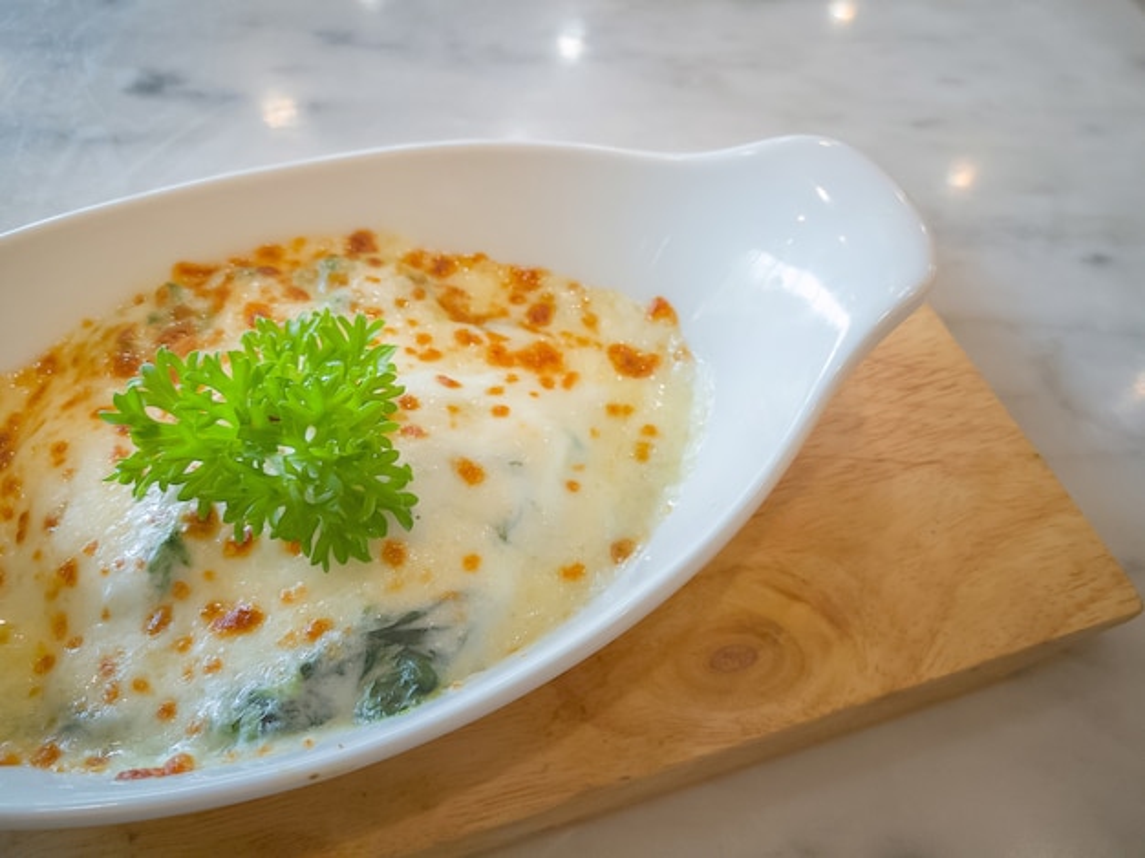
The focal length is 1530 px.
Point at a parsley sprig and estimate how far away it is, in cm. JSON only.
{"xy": [275, 434], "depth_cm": 22.8}
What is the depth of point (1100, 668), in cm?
25.6
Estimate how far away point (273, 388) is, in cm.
22.8
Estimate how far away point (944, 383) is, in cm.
28.0
